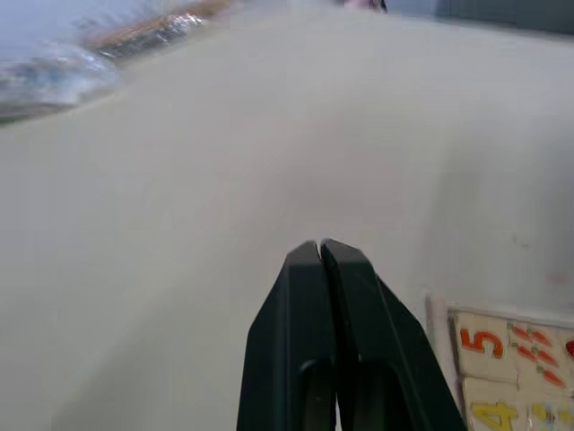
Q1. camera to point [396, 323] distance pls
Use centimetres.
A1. 6.5

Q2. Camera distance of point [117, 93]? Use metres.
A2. 0.383

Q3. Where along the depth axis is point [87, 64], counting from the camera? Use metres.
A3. 0.377

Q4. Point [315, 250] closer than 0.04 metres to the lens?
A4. No

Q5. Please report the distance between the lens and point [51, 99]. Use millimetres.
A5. 356

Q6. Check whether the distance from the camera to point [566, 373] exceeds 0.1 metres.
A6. Yes

